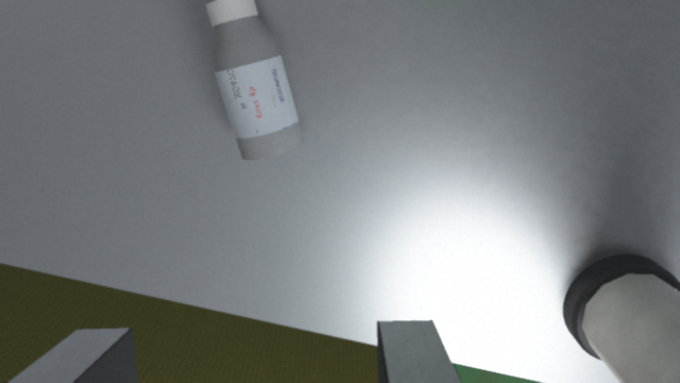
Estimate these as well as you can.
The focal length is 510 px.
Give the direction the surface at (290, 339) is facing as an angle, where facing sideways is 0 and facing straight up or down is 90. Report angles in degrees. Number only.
0

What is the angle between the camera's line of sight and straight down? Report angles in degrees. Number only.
18

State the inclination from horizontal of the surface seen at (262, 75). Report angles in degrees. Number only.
29

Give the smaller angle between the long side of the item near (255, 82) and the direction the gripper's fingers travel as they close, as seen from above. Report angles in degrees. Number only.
78

